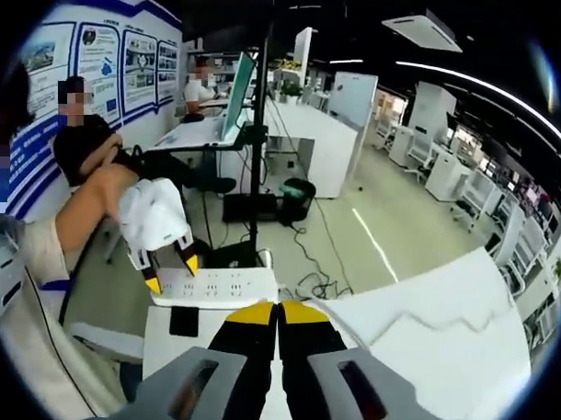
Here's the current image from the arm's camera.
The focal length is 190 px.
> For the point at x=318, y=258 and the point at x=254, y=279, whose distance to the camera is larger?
the point at x=318, y=258
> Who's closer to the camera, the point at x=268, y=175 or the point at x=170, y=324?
the point at x=170, y=324
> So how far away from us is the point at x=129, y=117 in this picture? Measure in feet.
5.0ft
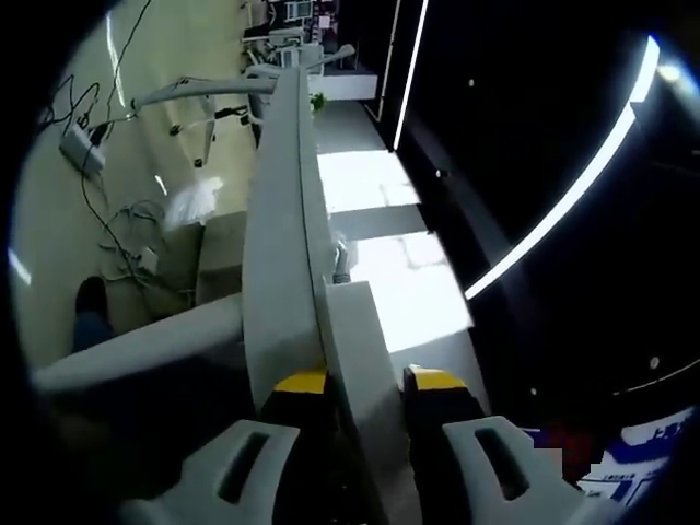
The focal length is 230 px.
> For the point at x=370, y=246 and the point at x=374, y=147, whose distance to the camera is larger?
the point at x=374, y=147
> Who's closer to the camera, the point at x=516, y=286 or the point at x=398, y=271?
the point at x=516, y=286
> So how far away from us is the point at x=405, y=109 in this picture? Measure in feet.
11.0ft
